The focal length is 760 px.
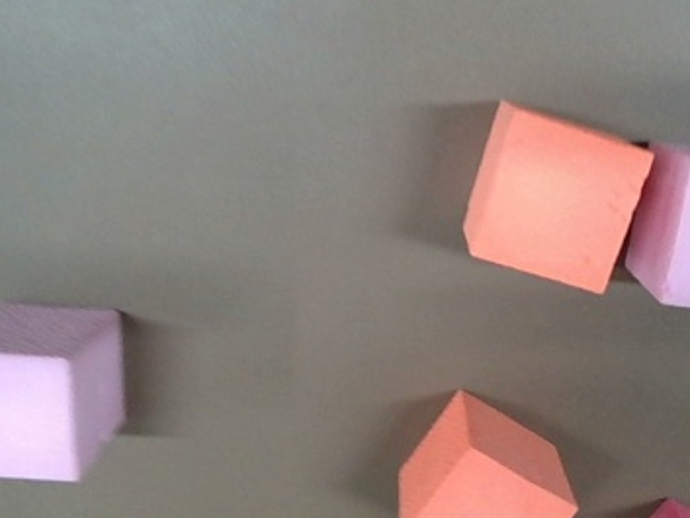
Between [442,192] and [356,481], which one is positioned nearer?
[442,192]

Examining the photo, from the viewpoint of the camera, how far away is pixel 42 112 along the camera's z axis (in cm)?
37.2

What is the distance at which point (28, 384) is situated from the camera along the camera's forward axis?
344 millimetres

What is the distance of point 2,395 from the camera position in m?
0.347

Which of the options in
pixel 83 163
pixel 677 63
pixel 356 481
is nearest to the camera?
pixel 677 63

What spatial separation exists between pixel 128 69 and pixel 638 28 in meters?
0.233

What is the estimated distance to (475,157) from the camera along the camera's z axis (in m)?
0.359

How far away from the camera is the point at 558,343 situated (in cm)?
38.1

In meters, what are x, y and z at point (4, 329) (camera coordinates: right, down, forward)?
(-0.155, 0.033, 0.369)

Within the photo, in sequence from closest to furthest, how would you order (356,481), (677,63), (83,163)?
(677,63)
(83,163)
(356,481)

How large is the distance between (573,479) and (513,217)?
179mm

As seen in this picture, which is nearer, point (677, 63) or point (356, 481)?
point (677, 63)

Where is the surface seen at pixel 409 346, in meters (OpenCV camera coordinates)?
(0.034, 0.045, 0.389)

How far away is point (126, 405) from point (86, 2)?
7.81 inches

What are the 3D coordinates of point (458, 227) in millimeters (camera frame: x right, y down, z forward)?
(56, -15, 369)

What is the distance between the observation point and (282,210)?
0.375 meters

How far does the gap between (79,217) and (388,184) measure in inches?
5.91

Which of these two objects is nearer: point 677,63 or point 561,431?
point 677,63

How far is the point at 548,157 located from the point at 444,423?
0.511 ft

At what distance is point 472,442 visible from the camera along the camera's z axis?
0.342 metres

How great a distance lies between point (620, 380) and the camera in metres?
0.383

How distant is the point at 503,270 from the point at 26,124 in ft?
0.772

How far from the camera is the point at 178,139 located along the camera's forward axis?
370 mm
